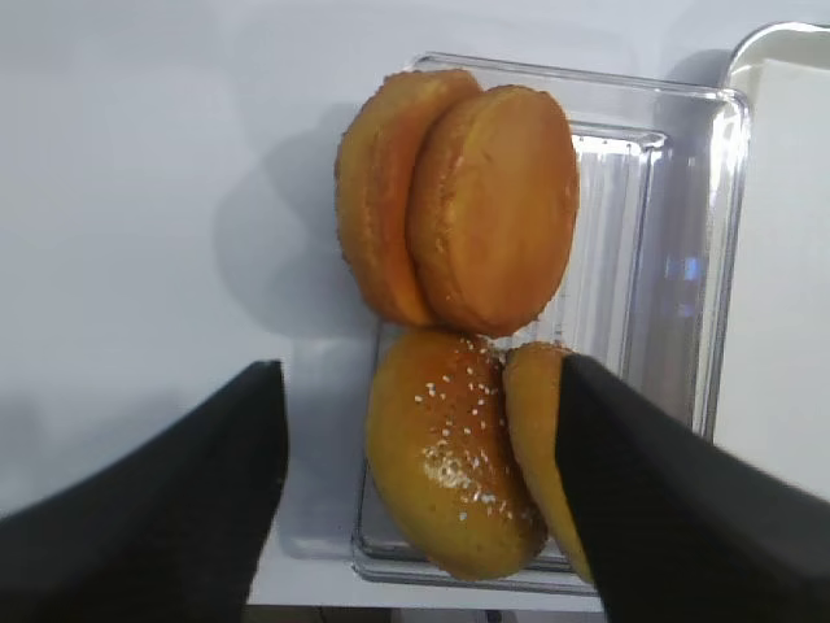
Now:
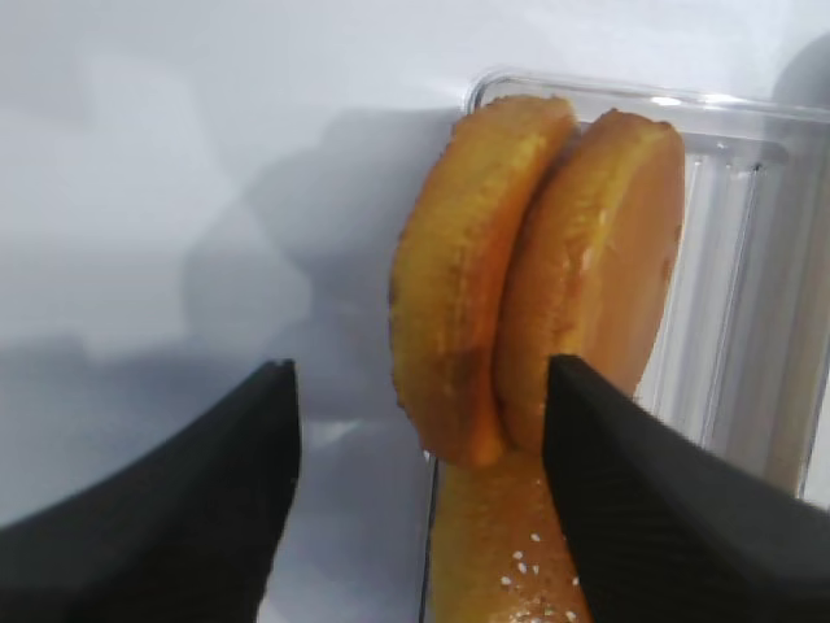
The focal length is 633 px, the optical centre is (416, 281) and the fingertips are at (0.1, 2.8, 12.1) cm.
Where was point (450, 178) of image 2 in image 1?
[376, 101]
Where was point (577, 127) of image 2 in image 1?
[477, 88]
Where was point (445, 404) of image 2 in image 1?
[368, 242]
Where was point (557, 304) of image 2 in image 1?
[442, 178]
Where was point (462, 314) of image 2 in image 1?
[375, 174]
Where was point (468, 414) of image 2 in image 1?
[384, 251]
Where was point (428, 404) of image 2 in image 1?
[357, 244]
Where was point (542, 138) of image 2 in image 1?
[444, 85]
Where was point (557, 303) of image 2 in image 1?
[443, 178]
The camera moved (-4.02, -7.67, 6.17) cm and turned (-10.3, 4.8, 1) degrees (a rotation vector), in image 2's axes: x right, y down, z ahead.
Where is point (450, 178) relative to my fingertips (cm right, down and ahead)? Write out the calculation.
In image 1: (376, 101)
Lens distortion: small
With the camera's turn undone = (376, 101) rotated by (10.3, -4.8, -1) degrees = (313, -31)
Shift in y = -31 − 178 = -209 px
Pixels from centre = -31 − 281 = -312 px
Depth = (focal length × move down − pixels from centre × move ahead) ÷ shift = (633 × (-7.67) − (-312) × 6.17) ÷ (-209) = (-4855.11 − (-1925.04)) ÷ (-209) = -2930.07 ÷ (-209) = 14.0 cm
Right of the camera = (x − centre x) × depth ÷ focal length = (450 − 416) × 14.0 ÷ 633 = 0.8 cm
Down from the camera = (y − centre y) × depth ÷ focal length = (178 − 281) × 14.0 ÷ 633 = -2.3 cm
Offset = (right, down, depth) − fingertips = (0.8, -2.3, 14.0) − (0.1, 2.8, 12.1) = (0.7, -5.1, 1.9) cm
Would the fingertips close on that exact spot? no
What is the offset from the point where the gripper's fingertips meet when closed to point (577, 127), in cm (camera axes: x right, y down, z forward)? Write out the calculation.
In image 1: (477, 88)
Lens distortion: small
With the camera's turn undone = (477, 88) rotated by (10.3, -4.8, -1) degrees = (422, -45)
Shift in y = -45 − 127 = -172 px
Pixels from centre = -45 − 281 = -326 px
Depth = (focal length × move down − pixels from centre × move ahead) ÷ shift = (633 × (-7.67) − (-326) × 6.17) ÷ (-172) = (-4855.11 − (-2011.42)) ÷ (-172) = -2843.69 ÷ (-172) = 16.5 cm
Right of the camera = (x − centre x) × depth ÷ focal length = (577 − 416) × 16.5 ÷ 633 = 4.2 cm
Down from the camera = (y − centre y) × depth ÷ focal length = (127 − 281) × 16.5 ÷ 633 = -4.0 cm
Offset = (right, down, depth) − fingertips = (4.2, -4.0, 16.5) − (0.1, 2.8, 12.1) = (4.1, -6.8, 4.4) cm
Would the fingertips close on that exact spot? no
